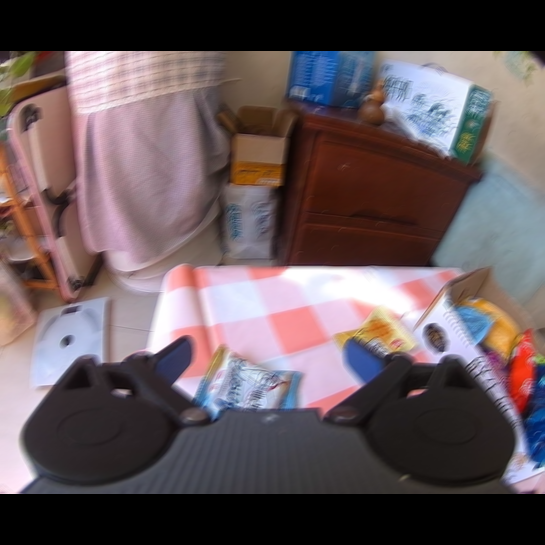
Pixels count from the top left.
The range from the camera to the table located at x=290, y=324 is 28.2 centimetres.
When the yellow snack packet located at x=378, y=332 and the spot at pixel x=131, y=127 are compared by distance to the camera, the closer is the yellow snack packet located at x=378, y=332.
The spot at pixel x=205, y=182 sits 52.1 centimetres from the camera.
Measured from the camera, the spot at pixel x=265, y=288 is 31.6 centimetres away.
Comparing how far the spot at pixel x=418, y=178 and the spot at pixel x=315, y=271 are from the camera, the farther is the spot at pixel x=418, y=178.
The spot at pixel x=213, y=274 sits 32.2 centimetres from the camera.
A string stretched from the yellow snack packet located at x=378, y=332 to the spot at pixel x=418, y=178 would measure 41.2 centimetres.
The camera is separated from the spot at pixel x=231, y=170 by 59.6 centimetres.
